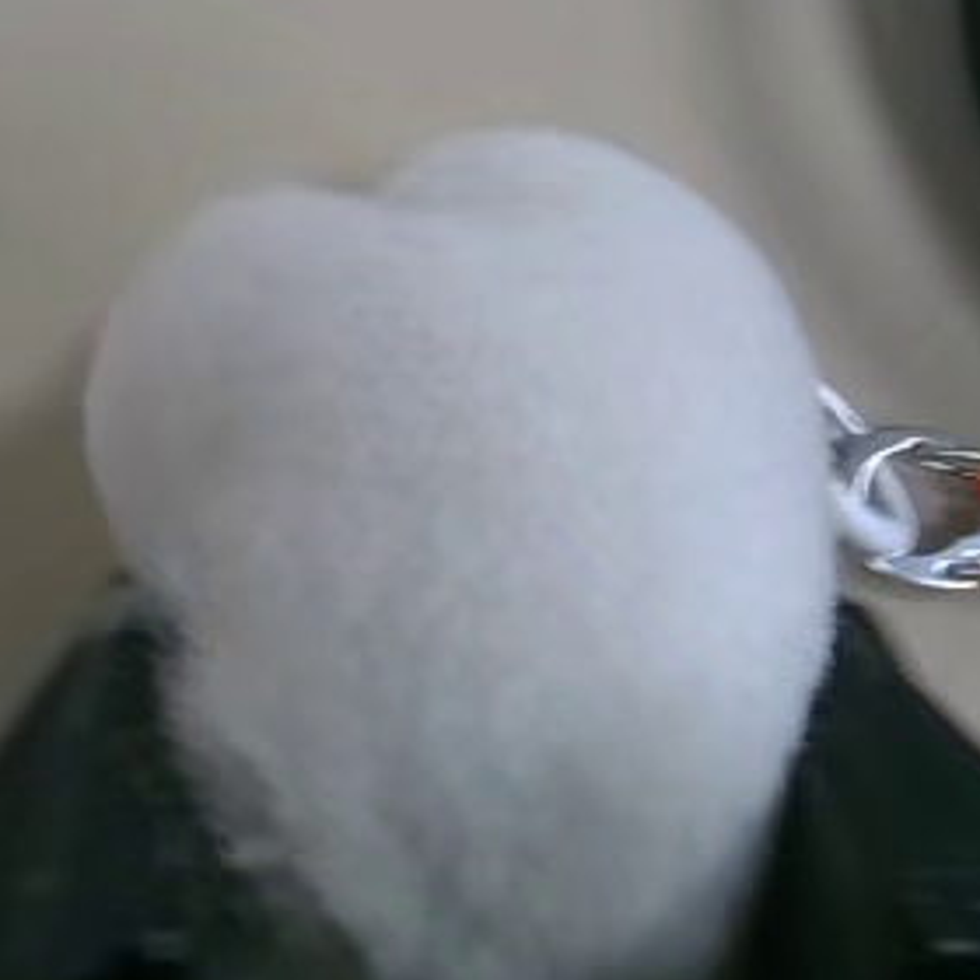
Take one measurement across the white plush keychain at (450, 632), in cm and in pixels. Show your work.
Physical size ≈ 3.8 cm
Edges: (173, 718), (828, 516)
Apparent size = √((828 - 173)² + (718 - 516)²) = 685 px
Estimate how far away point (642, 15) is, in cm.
15.2
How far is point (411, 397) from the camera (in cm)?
7.1
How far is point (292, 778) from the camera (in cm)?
6.8
